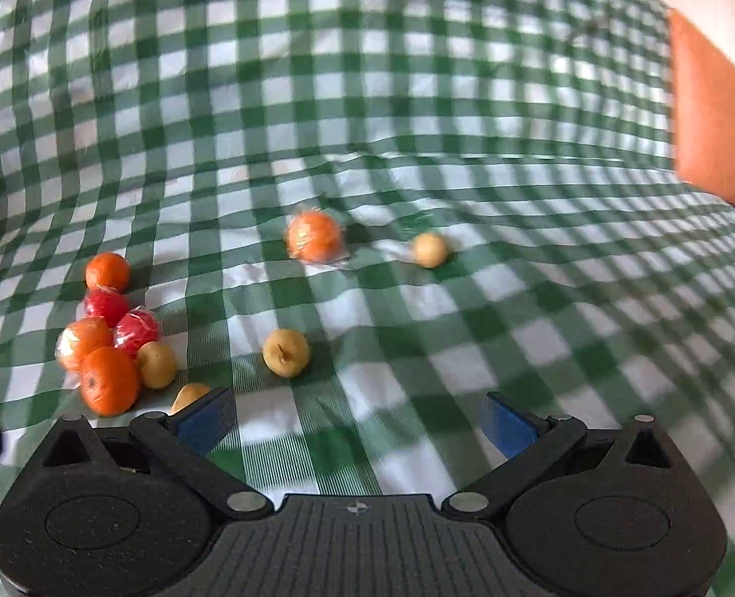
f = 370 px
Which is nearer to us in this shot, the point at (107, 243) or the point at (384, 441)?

Closer: the point at (384, 441)

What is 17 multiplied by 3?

51

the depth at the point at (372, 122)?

Approximately 41.7cm.

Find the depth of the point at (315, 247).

I'd say 25.9cm.

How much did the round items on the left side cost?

Can't tell from the photo

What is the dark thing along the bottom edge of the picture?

A black two-fingered gripper

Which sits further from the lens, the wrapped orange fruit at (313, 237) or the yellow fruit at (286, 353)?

The more distant is the wrapped orange fruit.

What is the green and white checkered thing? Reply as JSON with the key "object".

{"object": "checkered cloth"}

